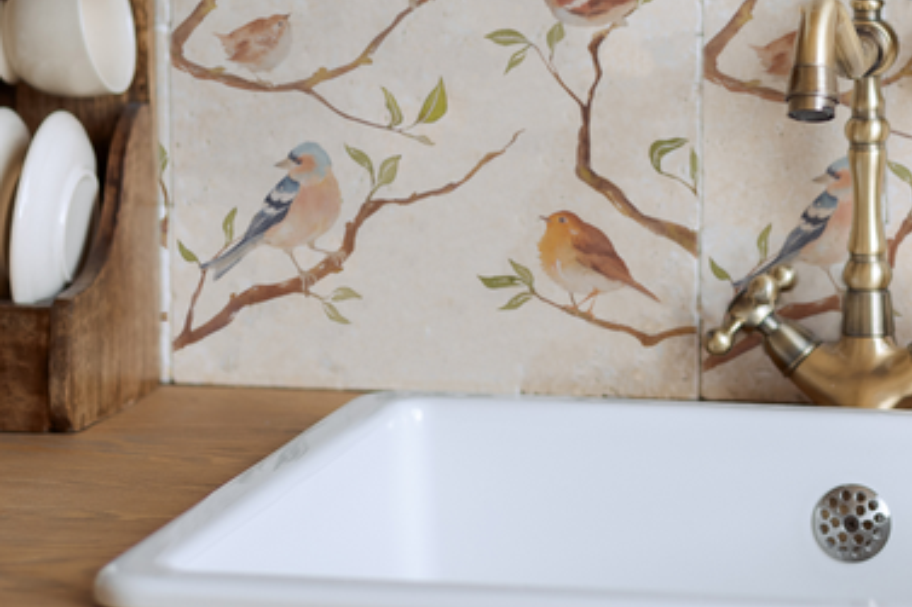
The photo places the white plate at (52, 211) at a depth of one hundred thirty-seven centimetres.
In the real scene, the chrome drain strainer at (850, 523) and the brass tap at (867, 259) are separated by sixteen centimetres, point to point.
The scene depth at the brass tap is one hundred thirty-four centimetres.
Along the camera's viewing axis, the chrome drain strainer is one hundred thirty centimetres out.
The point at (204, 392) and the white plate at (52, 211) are sixteen centimetres apart.
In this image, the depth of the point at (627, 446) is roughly one hundred thirty-four centimetres.
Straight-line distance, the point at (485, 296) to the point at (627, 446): fifteen centimetres.
